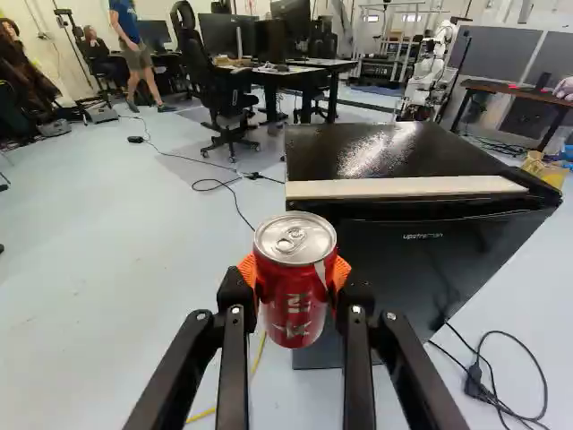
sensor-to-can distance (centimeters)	16.9
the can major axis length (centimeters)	12.4
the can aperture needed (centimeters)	5.4
